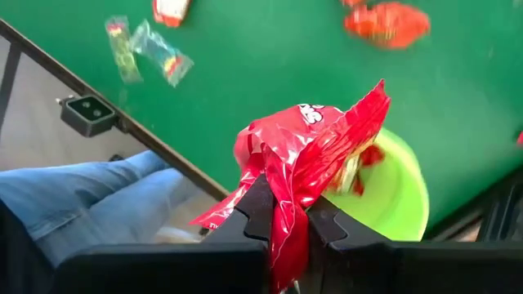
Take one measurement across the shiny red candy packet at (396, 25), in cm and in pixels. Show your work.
Physical size ≈ 7.0 cm
Opposite edges: (349, 14), (425, 33)
Size in the image = √((425 - 349)² + (33 - 14)²) = 78 px
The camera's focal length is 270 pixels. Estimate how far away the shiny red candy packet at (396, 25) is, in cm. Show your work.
Depth = focal length · physical size / size in the image = 270 · 7.0 / 78 = 24.2 cm
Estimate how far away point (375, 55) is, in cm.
26.5
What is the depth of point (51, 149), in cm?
155.6
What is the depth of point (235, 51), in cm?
29.8
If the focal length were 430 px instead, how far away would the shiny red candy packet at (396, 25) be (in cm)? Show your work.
Depth = focal length · physical size / size in the image = 430 · 7.0 / 78 = 38.6 cm
